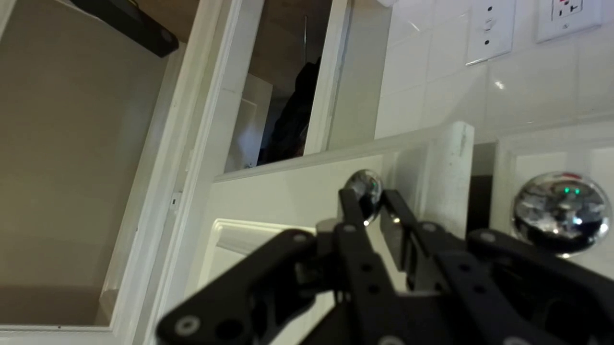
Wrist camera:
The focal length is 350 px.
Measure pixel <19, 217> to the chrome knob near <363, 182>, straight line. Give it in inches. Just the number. 115.8
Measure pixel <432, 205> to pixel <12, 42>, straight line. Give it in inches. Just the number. 124.5
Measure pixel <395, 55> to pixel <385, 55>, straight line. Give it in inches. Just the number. 1.2
